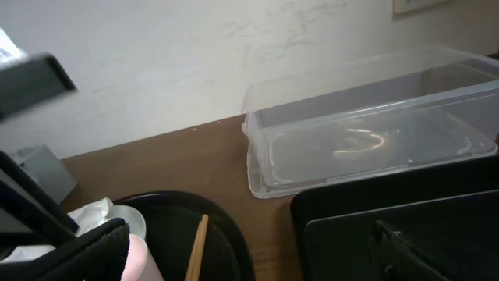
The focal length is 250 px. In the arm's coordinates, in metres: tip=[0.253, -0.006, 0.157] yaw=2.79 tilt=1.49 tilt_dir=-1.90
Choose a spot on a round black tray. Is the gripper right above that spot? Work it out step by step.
Round black tray: at (172, 210)
Spot straight below the gripper: below the picture
Error right in the picture ≈ -0.156 m
Error up in the picture ≈ 0.208 m
Picture right, in the arm's axes = (cos(yaw), sin(yaw)) = (cos(2.79), sin(2.79)) = (-0.939, 0.344)
Picture up, in the arm's axes = (-sin(yaw), cos(yaw)) = (-0.344, -0.939)
Move = error right · picture right + error up · picture up = -0.156 · (-0.939, 0.344) + 0.208 · (-0.344, -0.939) = (0.075, -0.249) m
Target = tip + move = (0.253, -0.006) + (0.075, -0.249) = (0.328, -0.255) m
Length of the move = √(0.075² + (-0.249)²) = 0.260 m
Lined up (within 0.02 m)? 0.260 ≥ 0.02, so no
